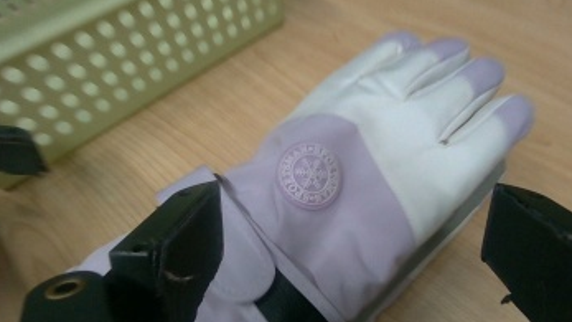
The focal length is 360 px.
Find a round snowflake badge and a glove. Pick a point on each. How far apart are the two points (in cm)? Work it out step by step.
Round snowflake badge: pixel (309, 167), depth ≈ 15.2 cm
Glove: pixel (353, 194), depth ≈ 15.2 cm
Gap across the image ≈ 2.2 cm
Depth gap = 15.2 - 15.2 = 0.0 cm
Distance = √(gap across the image² + depth gap²) = √(2.2² + 0.0²) = 2.2 cm
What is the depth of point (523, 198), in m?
0.082
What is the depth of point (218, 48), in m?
0.304
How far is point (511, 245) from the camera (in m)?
0.084
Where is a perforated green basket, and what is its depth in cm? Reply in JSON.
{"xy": [78, 52], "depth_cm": 22.7}
